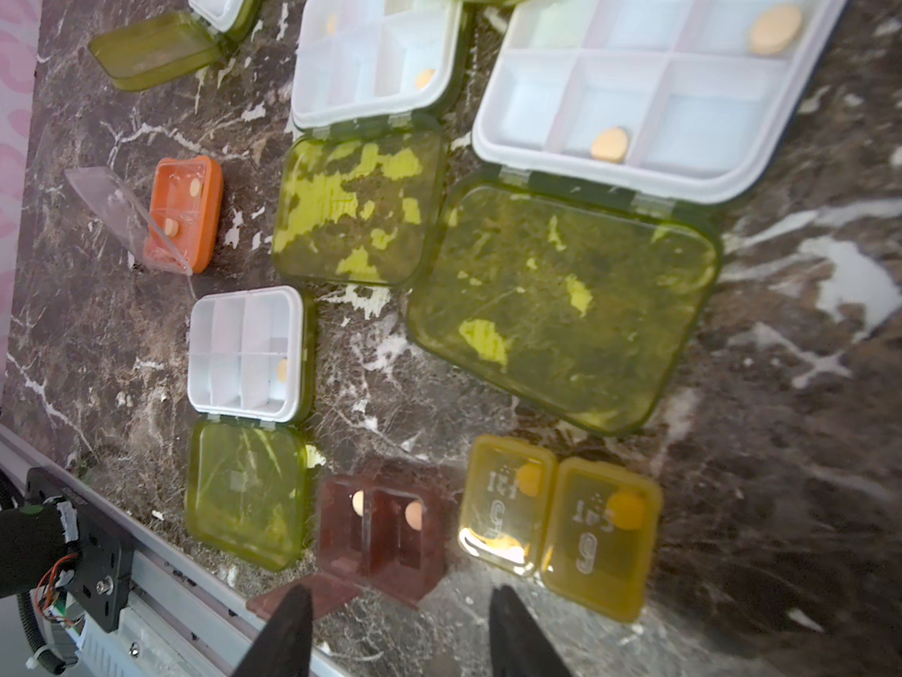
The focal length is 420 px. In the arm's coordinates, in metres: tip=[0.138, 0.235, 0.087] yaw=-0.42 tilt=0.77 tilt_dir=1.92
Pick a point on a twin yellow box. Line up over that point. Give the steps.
Twin yellow box: at (554, 524)
Where the gripper would land: (492, 537)
Error right in the image ≈ 0.020 m
Error up in the image ≈ 0.007 m
Image right, in the arm's axes = (cos(yaw), sin(yaw)) = (cos(-0.42), sin(-0.42)) = (0.913, -0.408)
Image up, in the arm's axes = (-sin(yaw), cos(yaw)) = (0.408, 0.913)
Move = error right × image right + error up × image up = 0.020 × (0.913, -0.408) + 0.007 × (0.408, 0.913) = (0.021, -0.002) m
New position = tip + move = (0.138, 0.235) + (0.021, -0.002) = (0.159, 0.233) m
Distance to move = √(0.021² + (-0.002)²) = 0.021 m
Lined up already (within 0.02 m)? 0.021 ≥ 0.02, so no
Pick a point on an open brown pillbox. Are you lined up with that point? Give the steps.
Open brown pillbox: at (379, 524)
Where the gripper would land: (492, 537)
Error right in the image ≈ -0.053 m
Error up in the image ≈ -0.006 m (as if seen from straight overhead; perspective puts the point's pixel above the landing spot)
Image right, in the arm's axes = (cos(yaw), sin(yaw)) = (cos(-0.42), sin(-0.42)) = (0.913, -0.408)
Image up, in the arm's axes = (-sin(yaw), cos(yaw)) = (0.408, 0.913)
Move = error right × image right + error up × image up = -0.053 × (0.913, -0.408) + (-0.006) × (0.408, 0.913) = (-0.051, 0.016) m
New position = tip + move = (0.138, 0.235) + (-0.051, 0.016) = (0.087, 0.251) m
Distance to move = √((-0.051)² + 0.016²) = 0.053 m
Lined up (within 0.02 m)? 0.053 ≥ 0.02, so no
